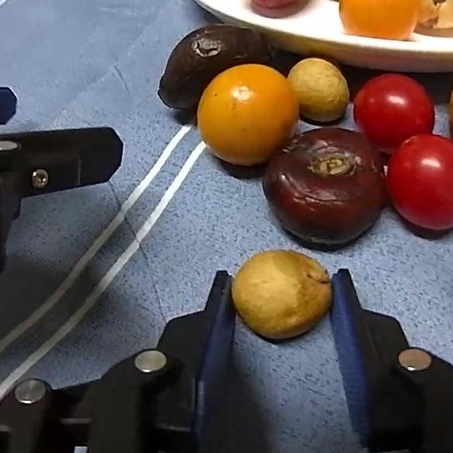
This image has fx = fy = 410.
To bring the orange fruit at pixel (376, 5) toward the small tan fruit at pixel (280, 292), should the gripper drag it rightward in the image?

no

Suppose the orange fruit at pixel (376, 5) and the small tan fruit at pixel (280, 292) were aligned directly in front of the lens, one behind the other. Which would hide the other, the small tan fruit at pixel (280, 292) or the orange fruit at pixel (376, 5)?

the small tan fruit

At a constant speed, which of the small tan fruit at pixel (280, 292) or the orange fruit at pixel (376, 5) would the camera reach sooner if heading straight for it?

the small tan fruit

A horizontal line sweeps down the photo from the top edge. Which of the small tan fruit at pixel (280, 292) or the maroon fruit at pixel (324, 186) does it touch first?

the maroon fruit

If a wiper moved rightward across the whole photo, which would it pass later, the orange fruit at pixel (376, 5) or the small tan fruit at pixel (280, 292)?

the orange fruit

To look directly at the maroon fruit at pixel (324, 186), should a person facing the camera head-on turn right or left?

left

